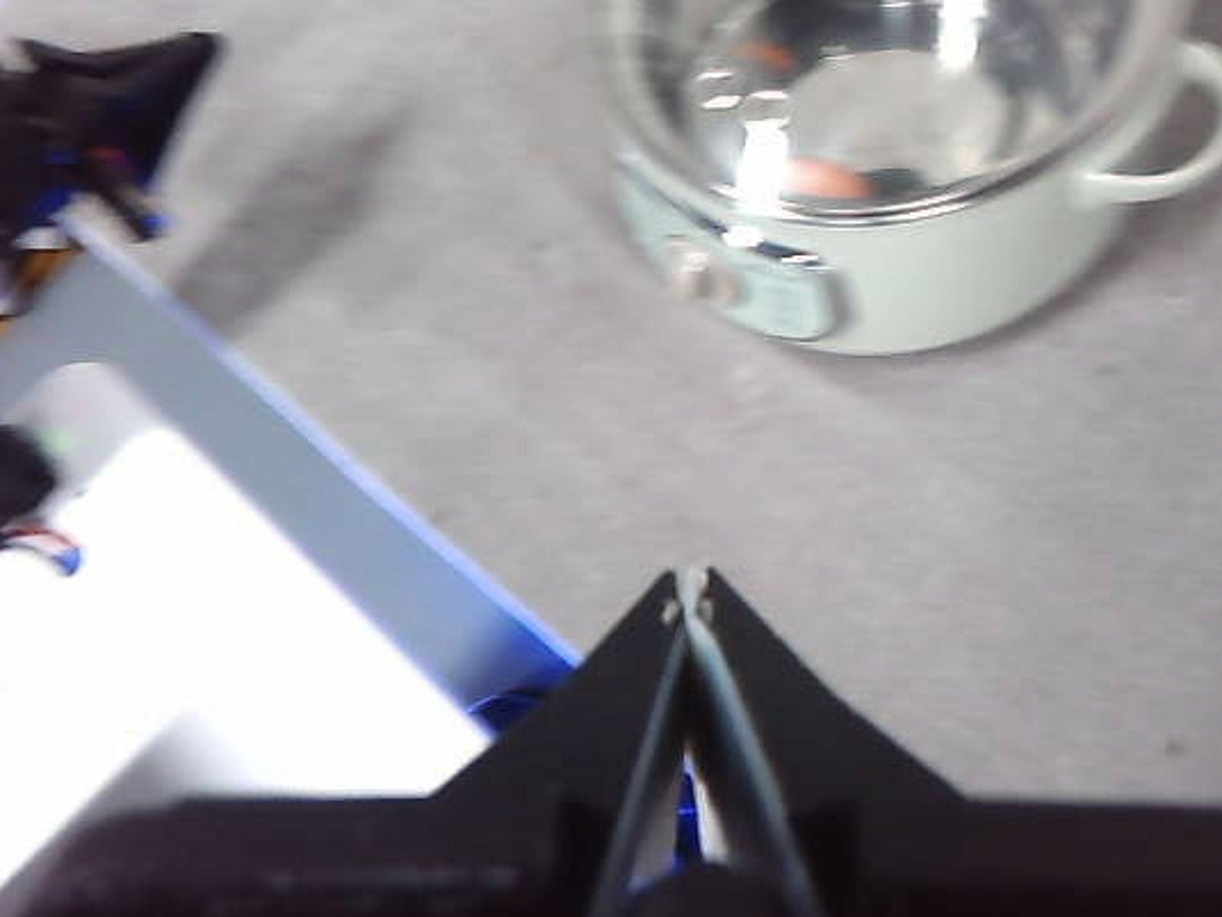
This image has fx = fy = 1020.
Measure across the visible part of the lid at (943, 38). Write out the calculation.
True size: about 22.5 cm
Opposite edges: (607, 38), (1175, 38)
Size in pixels = 1175 - 607 = 568 px
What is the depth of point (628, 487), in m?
0.501
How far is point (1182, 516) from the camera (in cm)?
44.6
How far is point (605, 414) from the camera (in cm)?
51.8
